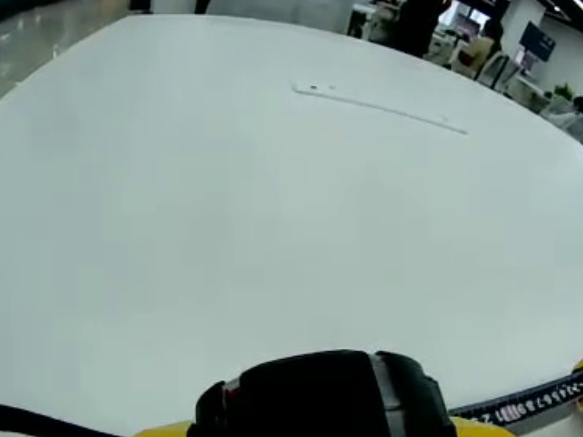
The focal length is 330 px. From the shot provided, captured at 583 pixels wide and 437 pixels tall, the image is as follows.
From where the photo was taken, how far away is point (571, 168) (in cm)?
54.6

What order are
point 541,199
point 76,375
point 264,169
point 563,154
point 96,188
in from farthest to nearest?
point 563,154, point 541,199, point 264,169, point 96,188, point 76,375

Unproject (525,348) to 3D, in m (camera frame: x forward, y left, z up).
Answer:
(0.182, -0.168, -0.091)

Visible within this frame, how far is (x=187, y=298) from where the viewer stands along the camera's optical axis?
175 mm

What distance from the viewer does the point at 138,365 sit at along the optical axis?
14.2 centimetres

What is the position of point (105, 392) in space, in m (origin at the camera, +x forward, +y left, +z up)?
(0.128, 0.094, -0.079)

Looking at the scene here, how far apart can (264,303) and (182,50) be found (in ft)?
1.573

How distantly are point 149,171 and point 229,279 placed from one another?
0.123 meters

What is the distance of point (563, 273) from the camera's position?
255 mm

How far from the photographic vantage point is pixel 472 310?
20.1cm

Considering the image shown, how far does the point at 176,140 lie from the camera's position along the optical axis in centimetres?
28.5

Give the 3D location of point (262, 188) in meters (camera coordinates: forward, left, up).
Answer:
(0.254, 0.022, 0.023)

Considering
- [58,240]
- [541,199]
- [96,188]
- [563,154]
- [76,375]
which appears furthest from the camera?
[563,154]

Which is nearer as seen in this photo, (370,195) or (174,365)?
(174,365)

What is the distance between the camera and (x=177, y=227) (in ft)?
0.693

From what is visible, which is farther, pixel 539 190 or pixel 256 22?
pixel 256 22

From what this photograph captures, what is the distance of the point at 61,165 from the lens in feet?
0.788

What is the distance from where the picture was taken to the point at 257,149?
293 millimetres

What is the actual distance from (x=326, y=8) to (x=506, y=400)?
1.148 metres

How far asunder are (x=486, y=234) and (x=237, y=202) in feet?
0.729

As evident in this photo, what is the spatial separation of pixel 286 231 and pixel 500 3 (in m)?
6.653

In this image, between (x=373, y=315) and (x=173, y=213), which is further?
(x=173, y=213)
